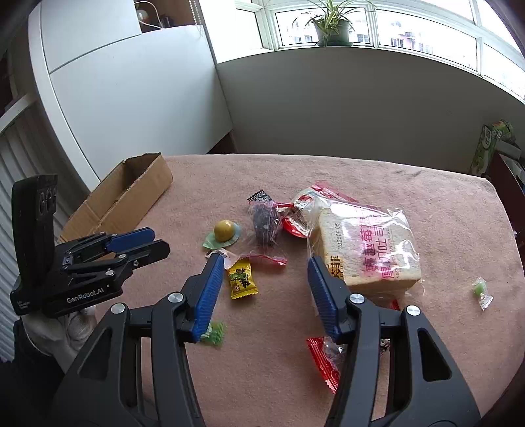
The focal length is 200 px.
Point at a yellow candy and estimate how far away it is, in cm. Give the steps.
Position in the image: (242, 278)
Opposite edges: (228, 281), (252, 275)
Size in the image = √((252 - 228)² + (281 - 275)²) = 25 px
True size ≈ 2.5 cm
Distance from the camera = focal length × true size / size in the image = 200 × 2.5 / 25 = 20.0 cm
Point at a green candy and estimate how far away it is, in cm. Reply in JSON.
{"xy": [215, 333], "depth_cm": 16.2}
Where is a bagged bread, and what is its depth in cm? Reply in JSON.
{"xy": [364, 246], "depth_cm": 15.0}
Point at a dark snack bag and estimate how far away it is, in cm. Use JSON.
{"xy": [264, 222], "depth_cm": 21.9}
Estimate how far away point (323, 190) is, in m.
0.278
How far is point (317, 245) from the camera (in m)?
0.160
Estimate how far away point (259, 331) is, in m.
0.162
